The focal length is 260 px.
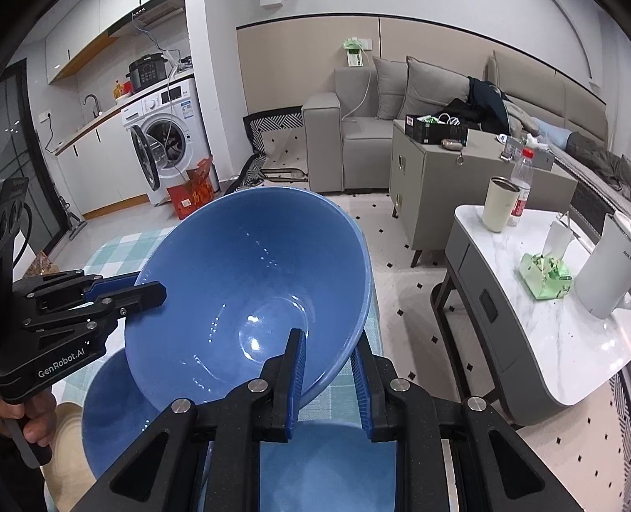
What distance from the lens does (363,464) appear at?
143 millimetres

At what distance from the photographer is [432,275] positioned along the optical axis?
92.5 cm

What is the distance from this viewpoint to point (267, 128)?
1.85 metres

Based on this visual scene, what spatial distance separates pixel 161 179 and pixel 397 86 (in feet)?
5.59

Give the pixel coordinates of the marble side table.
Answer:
(543, 340)

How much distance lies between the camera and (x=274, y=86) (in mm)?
1630

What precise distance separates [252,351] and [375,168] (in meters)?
1.28

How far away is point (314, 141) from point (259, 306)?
1.19 metres

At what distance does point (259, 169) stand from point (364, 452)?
1.97 m

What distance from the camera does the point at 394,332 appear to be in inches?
30.20

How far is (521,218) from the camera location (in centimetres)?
59.1

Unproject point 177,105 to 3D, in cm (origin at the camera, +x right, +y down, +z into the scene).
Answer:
(-85.5, -94.1, 120.4)

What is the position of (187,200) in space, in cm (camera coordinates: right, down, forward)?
(-75.9, -34.2, 136.0)

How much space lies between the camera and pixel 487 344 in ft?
1.51

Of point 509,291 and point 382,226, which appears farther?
point 382,226

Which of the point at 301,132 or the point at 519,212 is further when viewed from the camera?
the point at 301,132

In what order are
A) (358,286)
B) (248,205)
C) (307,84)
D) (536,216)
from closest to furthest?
(358,286), (248,205), (536,216), (307,84)

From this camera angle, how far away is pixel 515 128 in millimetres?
954
